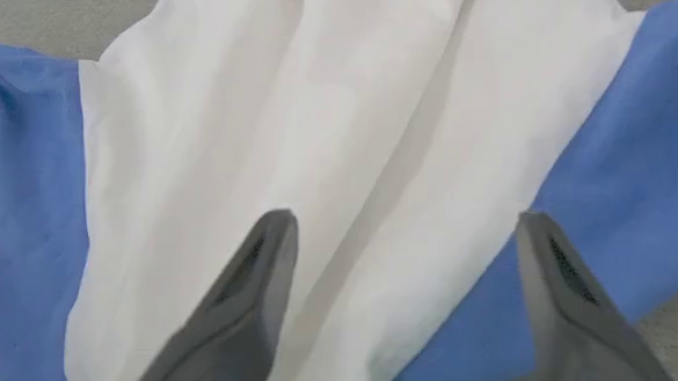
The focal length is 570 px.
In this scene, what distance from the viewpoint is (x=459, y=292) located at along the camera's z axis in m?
0.15

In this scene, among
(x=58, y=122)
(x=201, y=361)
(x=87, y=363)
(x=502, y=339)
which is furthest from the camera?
(x=58, y=122)

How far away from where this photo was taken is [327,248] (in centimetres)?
17.9

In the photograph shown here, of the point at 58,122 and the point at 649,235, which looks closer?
the point at 649,235

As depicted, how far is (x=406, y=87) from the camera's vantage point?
0.685 ft

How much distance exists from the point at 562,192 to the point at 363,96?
8.0 cm

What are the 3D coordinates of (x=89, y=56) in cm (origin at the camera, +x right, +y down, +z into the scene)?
(-13.3, -7.2, 32.0)

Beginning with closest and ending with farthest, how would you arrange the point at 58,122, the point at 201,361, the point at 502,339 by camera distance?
the point at 201,361, the point at 502,339, the point at 58,122

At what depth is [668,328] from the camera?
0.518ft

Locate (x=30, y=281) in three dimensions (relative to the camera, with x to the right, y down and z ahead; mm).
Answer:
(-122, 36, 246)

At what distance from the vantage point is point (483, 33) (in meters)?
0.22

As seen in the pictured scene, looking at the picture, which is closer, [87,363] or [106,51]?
[87,363]

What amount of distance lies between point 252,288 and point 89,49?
0.28 meters

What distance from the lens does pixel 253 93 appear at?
0.797 ft

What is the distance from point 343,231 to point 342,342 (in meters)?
0.04

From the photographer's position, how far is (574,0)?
0.22 m

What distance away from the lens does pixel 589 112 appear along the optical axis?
7.11 inches

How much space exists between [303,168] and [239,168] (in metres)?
0.04

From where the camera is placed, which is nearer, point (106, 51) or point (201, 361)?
point (201, 361)

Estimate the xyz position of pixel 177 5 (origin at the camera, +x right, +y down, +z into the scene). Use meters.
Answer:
(-0.081, -0.094, 0.295)

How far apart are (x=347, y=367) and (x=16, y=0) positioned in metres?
0.38

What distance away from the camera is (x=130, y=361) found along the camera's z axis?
0.18 metres

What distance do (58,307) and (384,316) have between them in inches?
5.65
